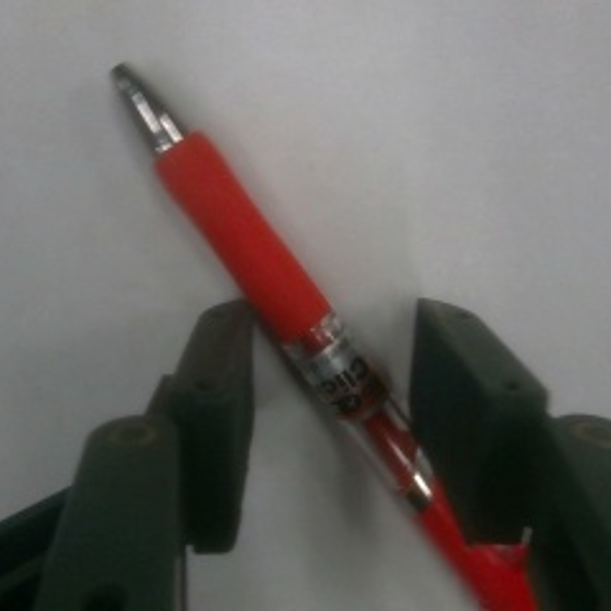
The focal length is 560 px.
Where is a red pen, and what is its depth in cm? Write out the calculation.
Location: (291, 304)
Edges: (293, 361), (342, 323)
Size in pixels = sqrt((342 - 293)**2 + (361 - 323)**2) = 62 px
True size ~ 1.1 cm
Distance from the camera = focal length * true size / size in pixels = 560 * 1.1 / 62 = 9.9 cm
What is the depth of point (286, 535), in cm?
11.8
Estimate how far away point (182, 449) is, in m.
0.067
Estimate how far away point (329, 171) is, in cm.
10.5
